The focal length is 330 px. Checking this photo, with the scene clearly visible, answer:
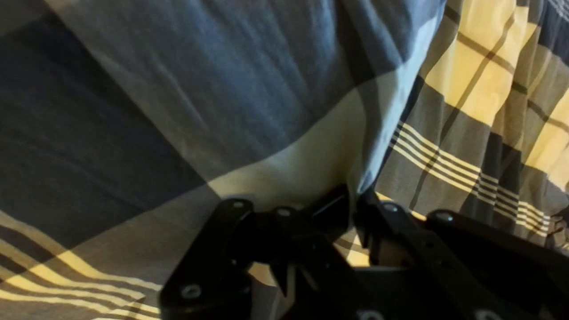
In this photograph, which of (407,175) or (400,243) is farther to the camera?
(407,175)

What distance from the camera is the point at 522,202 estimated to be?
1.784 feet

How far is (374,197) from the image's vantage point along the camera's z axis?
0.459ft

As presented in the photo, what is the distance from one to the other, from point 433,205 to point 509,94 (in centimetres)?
20.1

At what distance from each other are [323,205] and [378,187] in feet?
1.075

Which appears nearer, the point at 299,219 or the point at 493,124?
the point at 299,219

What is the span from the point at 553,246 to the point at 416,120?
41.8 centimetres

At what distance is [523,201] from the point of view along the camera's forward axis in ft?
1.788

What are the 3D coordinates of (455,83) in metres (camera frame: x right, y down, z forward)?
(0.232, -0.107, 0.450)

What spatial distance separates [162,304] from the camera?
7.9 cm

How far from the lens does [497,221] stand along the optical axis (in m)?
0.525

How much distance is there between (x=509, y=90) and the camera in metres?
0.469

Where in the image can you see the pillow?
(213,89)

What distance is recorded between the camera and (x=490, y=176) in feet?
1.655

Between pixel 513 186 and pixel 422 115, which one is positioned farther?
pixel 513 186

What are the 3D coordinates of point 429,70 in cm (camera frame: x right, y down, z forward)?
(18.8, -11.9, 43.1)

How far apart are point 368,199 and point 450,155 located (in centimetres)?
39.6

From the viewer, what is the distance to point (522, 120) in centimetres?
49.7
